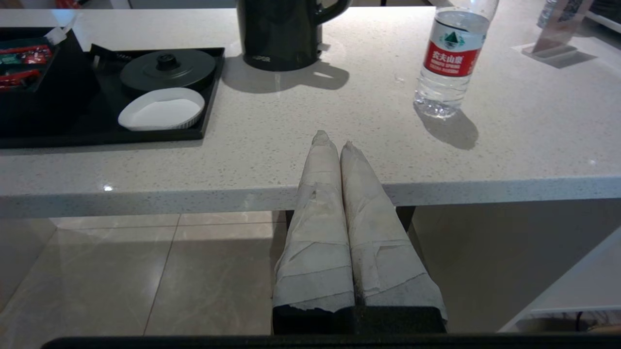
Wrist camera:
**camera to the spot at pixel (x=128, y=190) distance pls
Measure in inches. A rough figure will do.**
13 in

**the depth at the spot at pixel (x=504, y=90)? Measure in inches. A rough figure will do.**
18 in

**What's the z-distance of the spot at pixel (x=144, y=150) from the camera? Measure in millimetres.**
364 mm

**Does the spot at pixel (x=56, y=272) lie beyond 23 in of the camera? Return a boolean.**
true

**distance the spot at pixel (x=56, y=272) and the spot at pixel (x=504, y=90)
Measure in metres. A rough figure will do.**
1.55 m

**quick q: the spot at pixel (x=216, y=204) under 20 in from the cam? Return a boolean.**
true

